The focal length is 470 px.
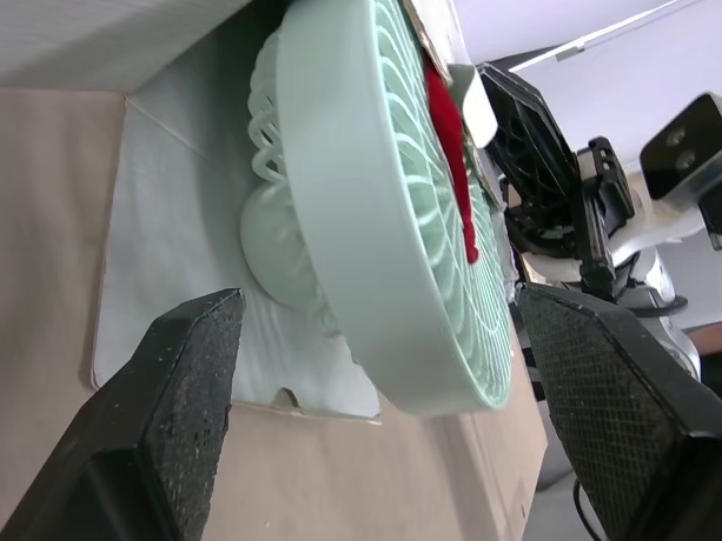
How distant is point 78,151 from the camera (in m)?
0.12

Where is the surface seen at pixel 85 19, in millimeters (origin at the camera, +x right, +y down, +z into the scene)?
(-62, -57, 103)

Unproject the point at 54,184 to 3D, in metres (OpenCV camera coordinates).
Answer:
(-0.073, -0.021, 0.110)

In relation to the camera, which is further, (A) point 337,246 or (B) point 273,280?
(B) point 273,280

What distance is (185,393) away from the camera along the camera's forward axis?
6.7 cm

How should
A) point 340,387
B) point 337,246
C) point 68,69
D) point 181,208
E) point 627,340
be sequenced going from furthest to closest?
point 340,387 > point 181,208 > point 68,69 > point 337,246 > point 627,340

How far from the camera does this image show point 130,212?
0.13 meters

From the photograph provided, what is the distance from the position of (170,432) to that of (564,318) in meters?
0.07

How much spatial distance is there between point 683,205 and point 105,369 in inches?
9.17

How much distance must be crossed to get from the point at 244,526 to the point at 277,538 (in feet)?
0.05

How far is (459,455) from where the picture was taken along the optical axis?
12.48 inches

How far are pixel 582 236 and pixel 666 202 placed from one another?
0.04 meters

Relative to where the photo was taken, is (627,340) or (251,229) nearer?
(627,340)

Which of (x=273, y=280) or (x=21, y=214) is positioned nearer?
(x=21, y=214)

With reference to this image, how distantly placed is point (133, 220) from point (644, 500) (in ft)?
0.42

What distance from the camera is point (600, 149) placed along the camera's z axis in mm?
225

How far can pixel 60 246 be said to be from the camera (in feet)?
0.35

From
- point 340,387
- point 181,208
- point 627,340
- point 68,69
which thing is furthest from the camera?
point 340,387

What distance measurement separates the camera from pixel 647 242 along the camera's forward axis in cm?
22.0

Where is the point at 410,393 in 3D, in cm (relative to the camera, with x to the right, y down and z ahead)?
(1.1, 2.8, 10.7)

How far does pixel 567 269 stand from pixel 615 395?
0.620 feet

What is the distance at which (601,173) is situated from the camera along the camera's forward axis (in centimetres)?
21.5

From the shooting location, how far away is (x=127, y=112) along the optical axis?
13.5cm
